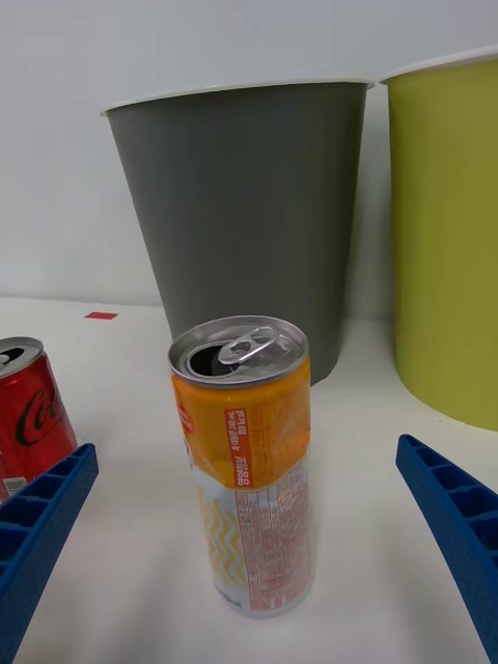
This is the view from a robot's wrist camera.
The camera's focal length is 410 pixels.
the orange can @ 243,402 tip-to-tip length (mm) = 137
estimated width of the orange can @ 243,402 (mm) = 45
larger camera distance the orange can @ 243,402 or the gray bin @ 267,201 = gray bin
